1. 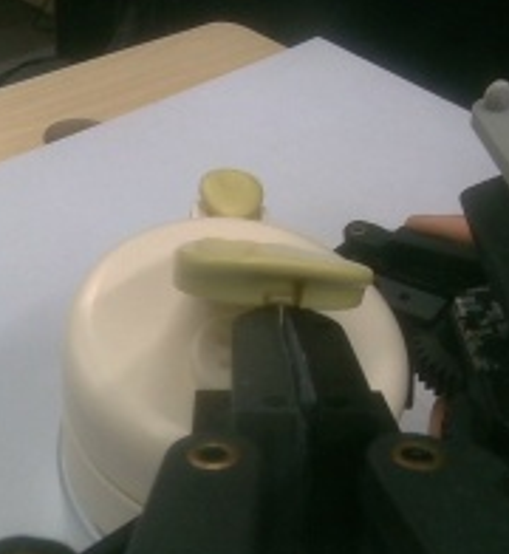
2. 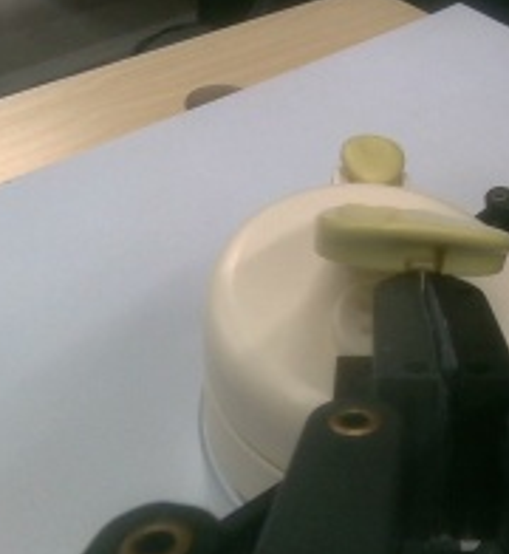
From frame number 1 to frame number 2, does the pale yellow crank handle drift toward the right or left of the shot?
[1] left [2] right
[2]

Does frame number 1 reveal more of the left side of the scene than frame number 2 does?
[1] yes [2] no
[2]

